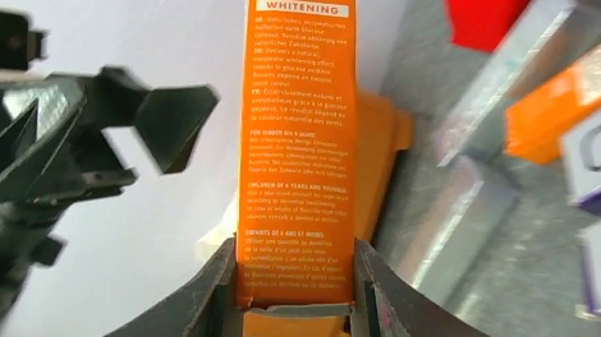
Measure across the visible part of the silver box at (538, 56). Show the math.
Real size ≈ 14.2 cm
Edge pixels: (464, 153), (579, 3)
Size in pixels = √((579 - 464)² + (153 - 3)²) = 189 px
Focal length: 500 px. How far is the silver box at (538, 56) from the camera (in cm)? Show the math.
Depth = focal length · real size / size in pixels = 500 · 14.2 / 189 = 37.6 cm
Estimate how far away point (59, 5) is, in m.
0.730
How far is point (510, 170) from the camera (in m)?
0.406
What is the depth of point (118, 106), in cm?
36.7
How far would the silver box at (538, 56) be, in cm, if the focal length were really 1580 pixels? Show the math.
Depth = focal length · real size / size in pixels = 1580 · 14.2 / 189 = 118.7 cm
